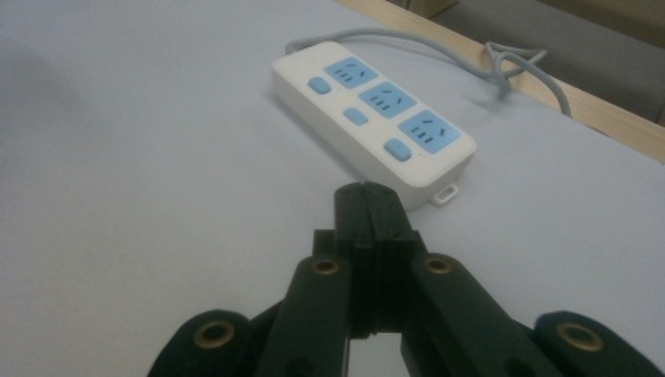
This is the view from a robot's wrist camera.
| spatial distance the surface at [268, 134] to the strip at pixel [374, 110] | 8.5 cm |
| the strip at pixel [374, 110] depth from viewpoint | 25.2 cm |
| depth to the surface at [320, 190] | 24.1 cm |
| closer: the surface at [555, 228] or the surface at [598, 313] | The surface at [598, 313] |
